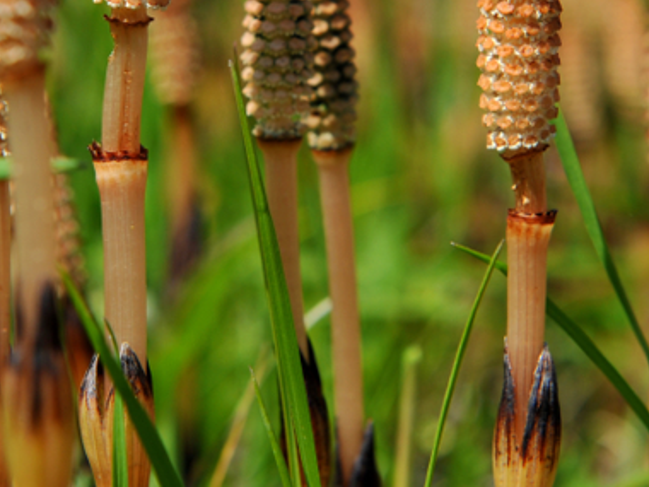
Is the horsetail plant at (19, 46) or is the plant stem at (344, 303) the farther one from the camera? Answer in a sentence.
From the camera's viewpoint, the farther of the horsetail plant at (19, 46) and the plant stem at (344, 303) is the plant stem.

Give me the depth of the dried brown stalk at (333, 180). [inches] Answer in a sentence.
From the lens, the dried brown stalk at (333, 180) is about 7.2 inches away.

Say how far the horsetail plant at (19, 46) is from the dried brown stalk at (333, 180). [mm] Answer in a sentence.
The Euclidean distance from the horsetail plant at (19, 46) to the dried brown stalk at (333, 180) measures 60 millimetres.

